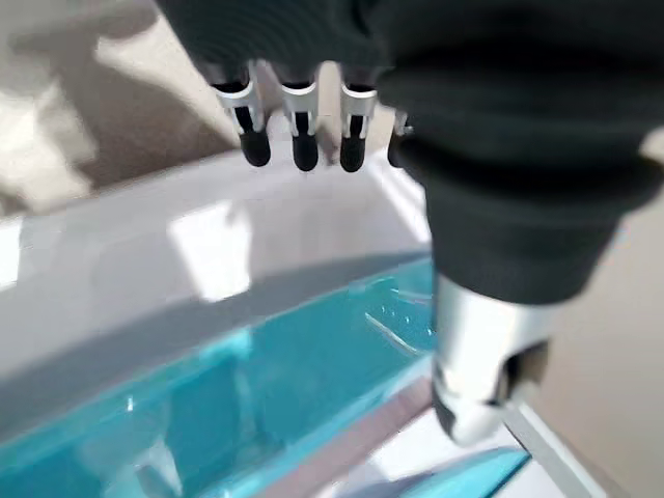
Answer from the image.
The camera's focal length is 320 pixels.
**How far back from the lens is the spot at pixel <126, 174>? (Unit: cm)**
59.0 cm.

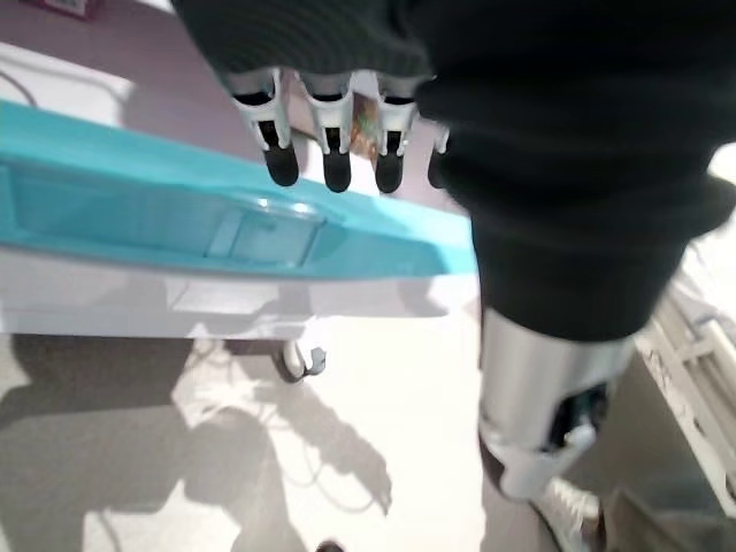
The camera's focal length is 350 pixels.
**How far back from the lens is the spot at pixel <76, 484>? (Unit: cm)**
49.8 cm.

